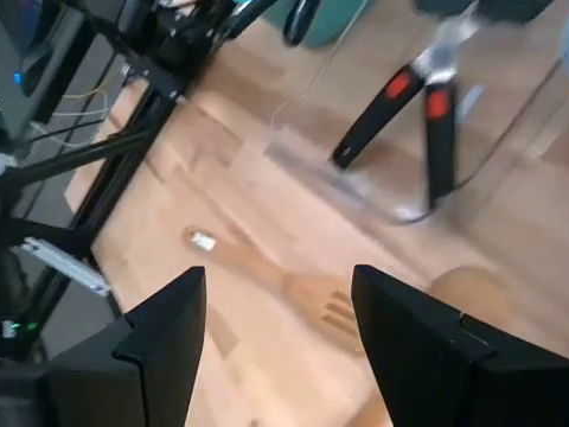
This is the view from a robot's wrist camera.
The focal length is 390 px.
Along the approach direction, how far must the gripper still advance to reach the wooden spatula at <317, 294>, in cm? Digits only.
23.4
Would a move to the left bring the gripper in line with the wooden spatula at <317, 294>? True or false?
False.
